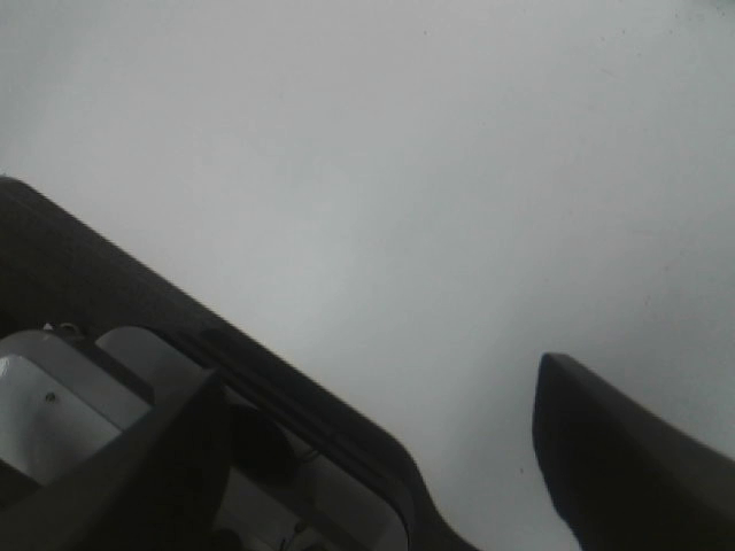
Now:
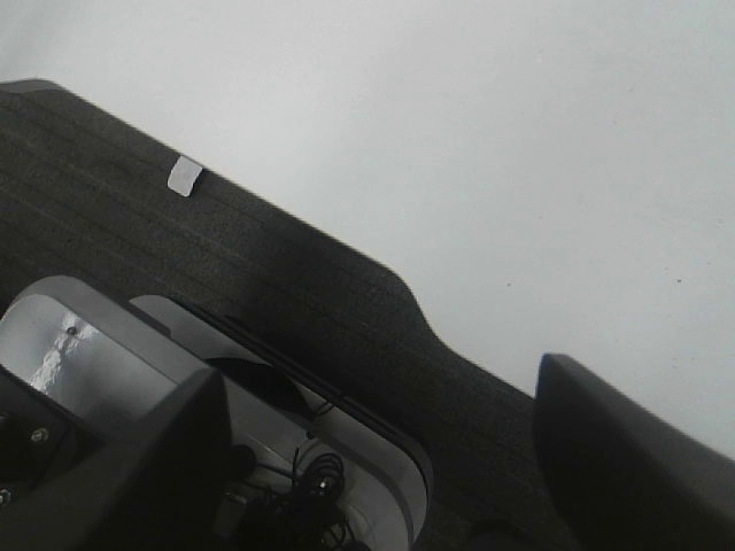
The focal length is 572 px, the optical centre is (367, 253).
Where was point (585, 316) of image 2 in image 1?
hidden
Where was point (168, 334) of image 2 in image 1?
[150, 399]
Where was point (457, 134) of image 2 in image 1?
[472, 300]
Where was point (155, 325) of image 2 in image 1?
[137, 388]
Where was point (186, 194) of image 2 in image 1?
hidden
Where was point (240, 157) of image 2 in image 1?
[235, 295]
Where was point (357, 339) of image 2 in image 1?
hidden
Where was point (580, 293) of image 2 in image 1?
hidden
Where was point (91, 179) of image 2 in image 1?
hidden
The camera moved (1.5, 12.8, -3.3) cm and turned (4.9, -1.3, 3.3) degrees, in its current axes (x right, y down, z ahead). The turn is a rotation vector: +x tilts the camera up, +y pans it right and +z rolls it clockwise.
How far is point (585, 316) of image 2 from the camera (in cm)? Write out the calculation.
In image 1: hidden, so can't triangulate
Depth ~ 32.5 cm
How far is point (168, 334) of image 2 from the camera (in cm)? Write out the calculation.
In image 1: (150, 399)
Lens distortion: small
With the camera's turn undone = (150, 399) rotated by (-4.9, 1.3, -3.3) degrees = (169, 463)
Parallax in y = 463 - 334 = 129 px
Pixels from centre = 463 - 253 = 210 px
Depth = (focal length * move down - pixels from centre * move ahead) / parallax = (572 * 12.8 - 210 * (-3.3)) / 129 = (7321.6 - (-693)) / 129 = 8014.6 / 129 = 62.1 cm
